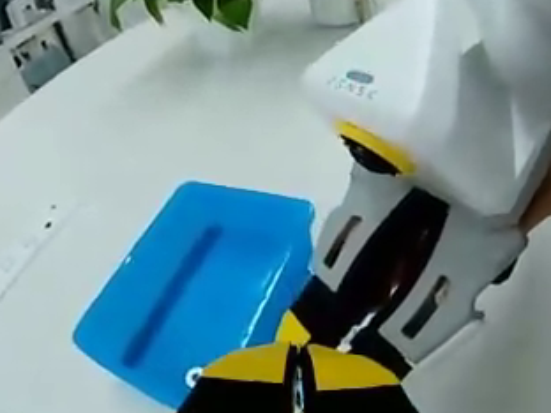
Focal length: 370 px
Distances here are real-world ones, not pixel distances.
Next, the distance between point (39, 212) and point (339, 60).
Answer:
The 3D distance between point (39, 212) and point (339, 60) comes to 47.2 cm.
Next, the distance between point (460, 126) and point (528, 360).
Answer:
The 3D distance between point (460, 126) and point (528, 360) comes to 21.3 cm.
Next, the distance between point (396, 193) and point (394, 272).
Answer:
The 3D distance between point (396, 193) and point (394, 272) comes to 3.6 cm.
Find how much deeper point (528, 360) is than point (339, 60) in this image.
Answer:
The depth of point (528, 360) minus the depth of point (339, 60) comes out to 9.6 cm.
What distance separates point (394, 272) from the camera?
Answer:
The camera sees point (394, 272) at a depth of 15.7 cm.
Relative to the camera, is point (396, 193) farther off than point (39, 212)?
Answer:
No
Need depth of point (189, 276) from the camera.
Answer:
From the lens, point (189, 276) is about 31.3 cm away.
